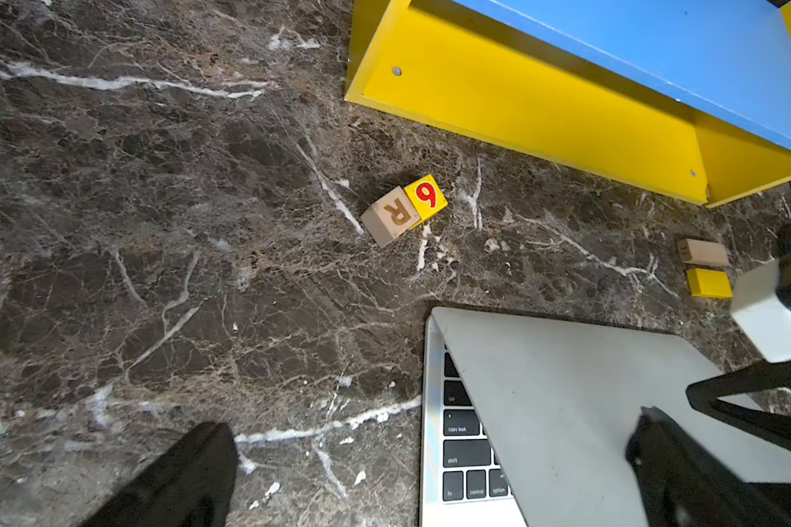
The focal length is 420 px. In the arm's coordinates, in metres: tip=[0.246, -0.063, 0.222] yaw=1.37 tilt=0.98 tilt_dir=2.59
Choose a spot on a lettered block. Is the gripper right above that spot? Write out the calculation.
Lettered block: at (392, 215)
Where the gripper would land: (284, 418)
Offset right in the picture ≈ 0.054 m
Offset up in the picture ≈ 0.128 m
Picture right, in the arm's axes = (cos(yaw), sin(yaw)) = (cos(1.37), sin(1.37)) = (0.199, 0.980)
Picture up, in the arm's axes = (-sin(yaw), cos(yaw)) = (-0.980, 0.199)
Move = offset right × picture right + offset up × picture up = 0.054 × (0.199, 0.980) + 0.128 × (-0.980, 0.199) = (-0.115, 0.078) m
Target = tip + move = (0.246, -0.063) + (-0.115, 0.078) = (0.131, 0.015) m
Length of the move = √((-0.115)² + 0.078²) = 0.139 m
Lined up (within 0.02 m)? 0.139 ≥ 0.02, so no
